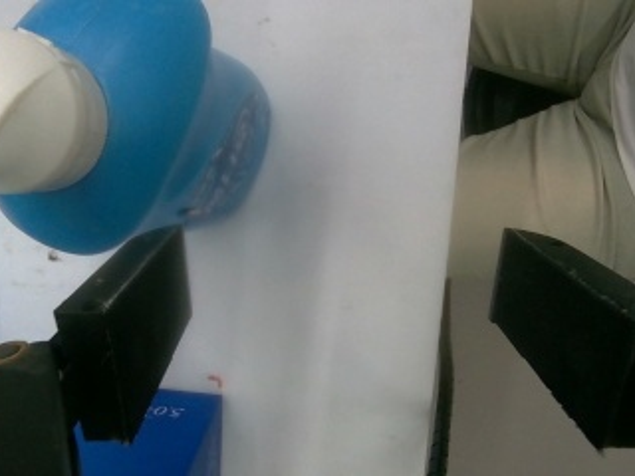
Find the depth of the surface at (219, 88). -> Roughly 15.9 cm.
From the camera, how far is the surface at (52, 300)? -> Roughly 28.1 cm.
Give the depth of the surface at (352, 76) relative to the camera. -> Roughly 26.3 cm.
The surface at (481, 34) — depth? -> Roughly 41.7 cm.
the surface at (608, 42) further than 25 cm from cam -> Yes.
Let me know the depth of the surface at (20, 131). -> Roughly 8.1 cm.
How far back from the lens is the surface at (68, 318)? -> Roughly 6.5 cm.
